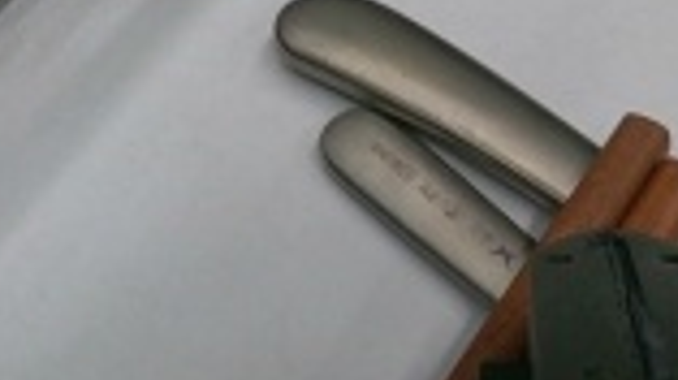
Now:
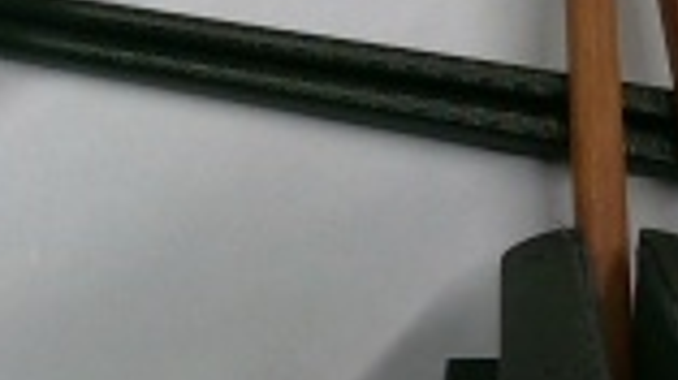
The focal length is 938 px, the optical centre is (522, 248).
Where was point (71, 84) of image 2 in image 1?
out of view
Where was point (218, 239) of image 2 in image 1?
out of view
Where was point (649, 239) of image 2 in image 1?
on the gripper
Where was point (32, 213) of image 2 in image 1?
out of view
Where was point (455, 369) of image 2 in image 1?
on the gripper
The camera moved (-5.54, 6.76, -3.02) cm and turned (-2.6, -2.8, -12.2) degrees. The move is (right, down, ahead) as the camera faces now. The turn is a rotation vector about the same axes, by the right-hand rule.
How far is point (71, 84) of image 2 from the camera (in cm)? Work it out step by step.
In image 1: out of view, so can't triangulate
Depth ≈ 12.5 cm
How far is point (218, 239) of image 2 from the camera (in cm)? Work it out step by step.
In image 1: out of view, so can't triangulate
Depth ≈ 11.6 cm
